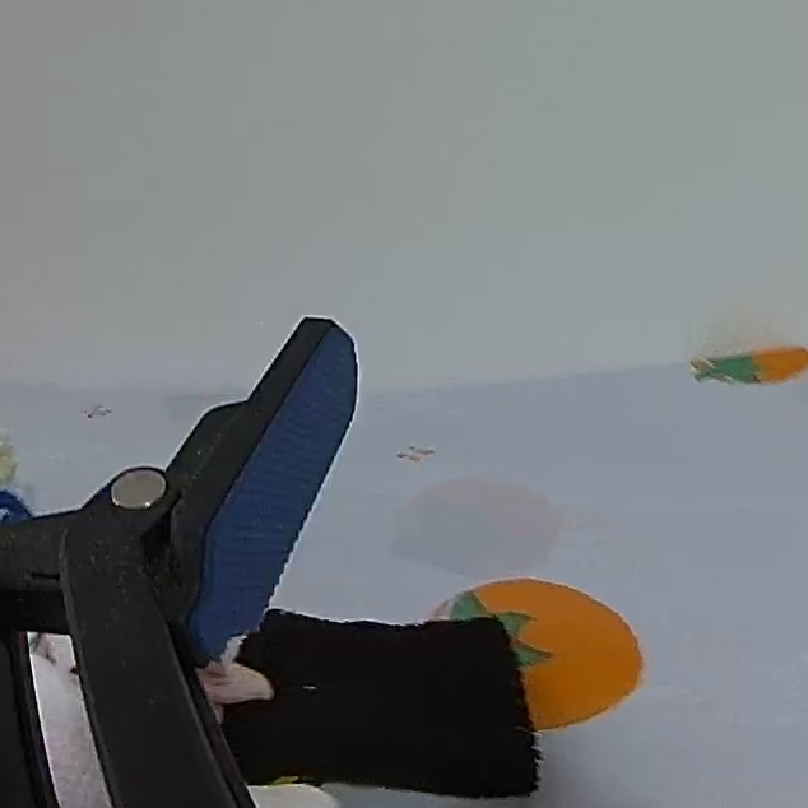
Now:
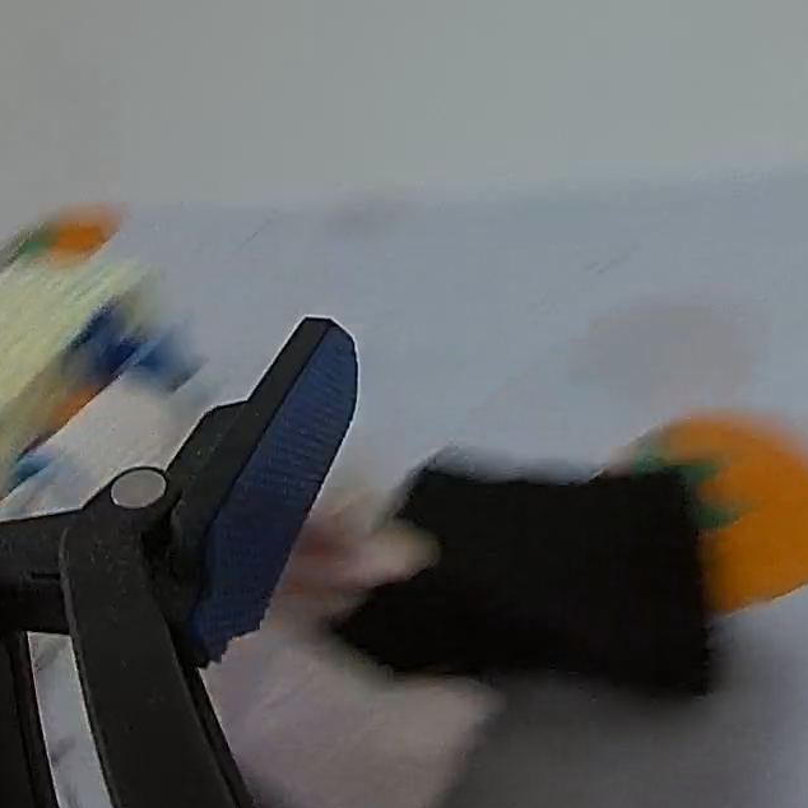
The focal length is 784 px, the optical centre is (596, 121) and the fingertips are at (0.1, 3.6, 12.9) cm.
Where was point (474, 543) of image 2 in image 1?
[315, 674]
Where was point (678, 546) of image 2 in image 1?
[504, 673]
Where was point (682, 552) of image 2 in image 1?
[508, 678]
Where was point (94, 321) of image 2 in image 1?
out of view
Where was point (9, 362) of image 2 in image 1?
out of view
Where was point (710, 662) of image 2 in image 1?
[538, 763]
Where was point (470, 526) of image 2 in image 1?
[314, 660]
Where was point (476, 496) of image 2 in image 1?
[322, 633]
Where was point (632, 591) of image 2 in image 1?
[457, 713]
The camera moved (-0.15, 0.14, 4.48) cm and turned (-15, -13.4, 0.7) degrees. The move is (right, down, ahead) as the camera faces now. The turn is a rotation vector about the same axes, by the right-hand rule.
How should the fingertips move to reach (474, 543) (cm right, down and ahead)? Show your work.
Same point in image 1: (315, 674)
Lens distortion: too large to triangulate
Depth ≈ 17.9 cm
Right of the camera ≈ -3.1 cm
Down from the camera ≈ 10.9 cm
Offset = (right, down, depth) − fingertips = (-3.1, 10.9, 17.9) − (0.1, 3.6, 12.9) = (-3.2, 7.3, 5.0) cm
Between the fingers? no
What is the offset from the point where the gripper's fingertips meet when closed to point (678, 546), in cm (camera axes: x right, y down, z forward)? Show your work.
Same point in image 1: (504, 673)
Lens distortion: too large to triangulate
Depth ≈ 17.9 cm
Right of the camera ≈ 2.1 cm
Down from the camera ≈ 10.9 cm
Offset = (right, down, depth) − fingertips = (2.1, 10.9, 17.9) − (0.1, 3.6, 12.9) = (2.0, 7.3, 5.0) cm
Between the fingers? no
